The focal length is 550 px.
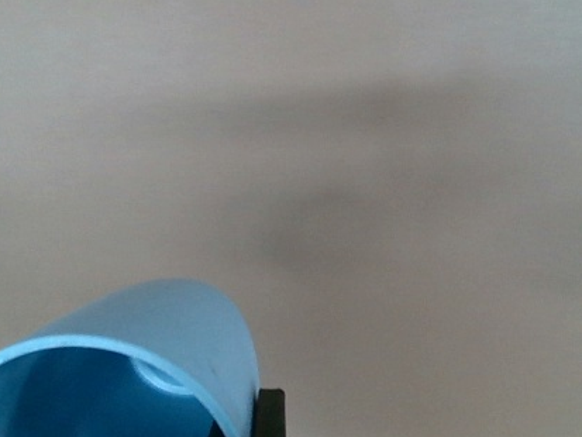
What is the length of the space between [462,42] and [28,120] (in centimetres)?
36.7

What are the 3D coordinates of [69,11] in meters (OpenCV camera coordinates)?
(-0.176, -0.164, 0.431)

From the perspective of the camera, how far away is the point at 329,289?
0.423 metres

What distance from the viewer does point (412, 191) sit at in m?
0.377

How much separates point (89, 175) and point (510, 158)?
339 mm

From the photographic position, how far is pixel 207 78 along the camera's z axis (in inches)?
15.98

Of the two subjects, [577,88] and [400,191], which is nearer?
[577,88]

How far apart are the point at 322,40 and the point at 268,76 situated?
4.7cm

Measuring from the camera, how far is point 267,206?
421mm

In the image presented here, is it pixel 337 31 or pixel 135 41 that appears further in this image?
pixel 135 41

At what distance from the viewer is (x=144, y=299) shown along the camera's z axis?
0.168m

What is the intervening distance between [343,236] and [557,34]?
0.624 ft

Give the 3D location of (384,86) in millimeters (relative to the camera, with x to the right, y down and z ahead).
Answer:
(62, -88, 363)

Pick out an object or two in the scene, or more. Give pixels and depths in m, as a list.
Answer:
- cup (104, 401): 0.199 m

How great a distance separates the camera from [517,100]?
33.7 centimetres

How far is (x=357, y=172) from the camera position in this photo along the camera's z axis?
0.387 metres

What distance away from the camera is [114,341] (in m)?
0.127

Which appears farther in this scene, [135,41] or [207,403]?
[135,41]
